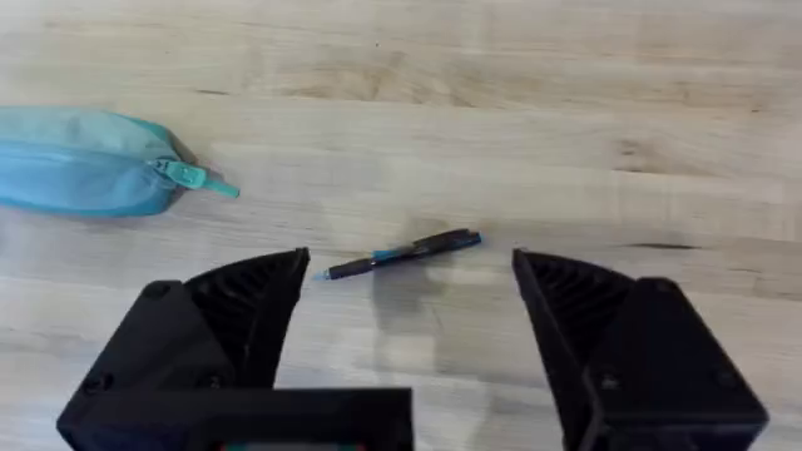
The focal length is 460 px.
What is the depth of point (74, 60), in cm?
42.6
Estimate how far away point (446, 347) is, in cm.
37.7
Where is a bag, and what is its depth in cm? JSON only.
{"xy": [90, 160], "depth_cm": 34.6}
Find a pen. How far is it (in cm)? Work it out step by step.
Location: (460, 238)
Edges: (315, 275), (478, 234)
Span in pixels = sqrt((478 - 315)^2 + (275 - 234)^2) = 168 px
Actual span: about 14.2 cm
Depth = focal length * actual span / span in pixels = 460 * 14.2 / 168 = 38.9 cm
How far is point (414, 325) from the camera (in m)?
0.381
